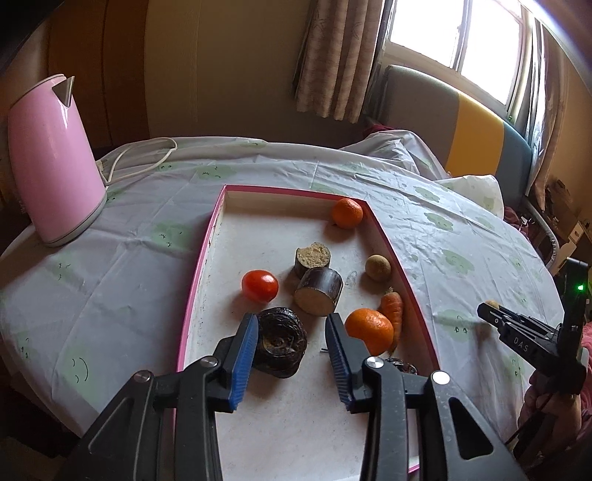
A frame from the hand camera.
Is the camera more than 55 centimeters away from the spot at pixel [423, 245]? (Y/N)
N
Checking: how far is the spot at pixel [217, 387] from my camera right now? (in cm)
roughly 6.8 centimeters
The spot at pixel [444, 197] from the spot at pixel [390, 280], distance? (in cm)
roughly 35.7 centimeters
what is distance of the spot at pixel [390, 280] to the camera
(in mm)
roughly 221 millimeters
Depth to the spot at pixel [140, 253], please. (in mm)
roughly 210 millimeters
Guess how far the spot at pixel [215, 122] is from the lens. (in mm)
roughly 1161 millimeters
